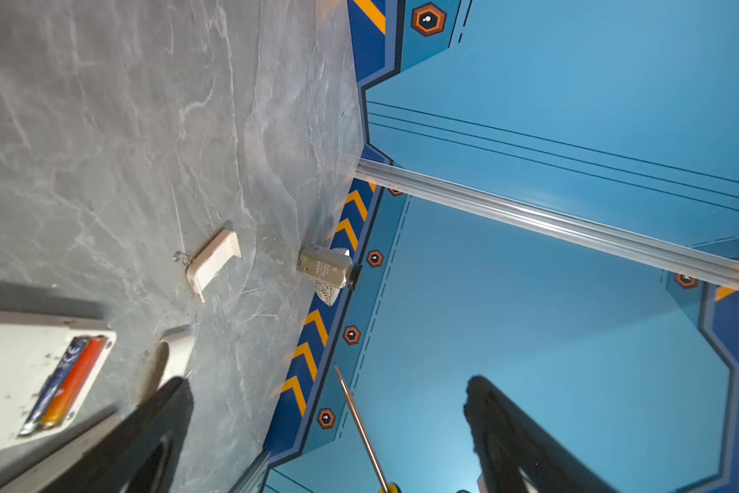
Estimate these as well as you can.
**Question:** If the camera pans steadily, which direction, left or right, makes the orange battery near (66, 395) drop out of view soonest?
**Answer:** right

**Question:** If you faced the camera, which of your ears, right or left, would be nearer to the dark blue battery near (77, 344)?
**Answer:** right

